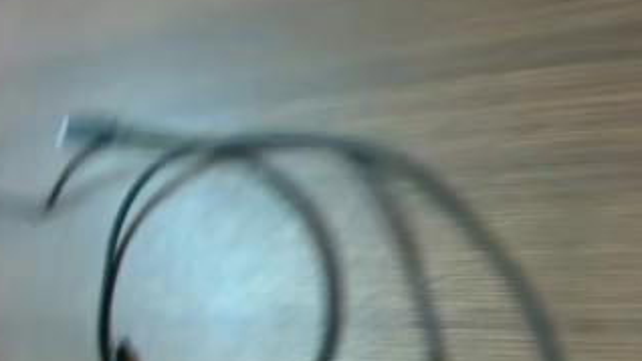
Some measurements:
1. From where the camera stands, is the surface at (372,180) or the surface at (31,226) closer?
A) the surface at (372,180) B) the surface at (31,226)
A) the surface at (372,180)
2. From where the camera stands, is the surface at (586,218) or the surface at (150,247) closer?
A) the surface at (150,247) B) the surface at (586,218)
B) the surface at (586,218)
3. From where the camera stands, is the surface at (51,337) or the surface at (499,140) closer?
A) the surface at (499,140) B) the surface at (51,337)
A) the surface at (499,140)
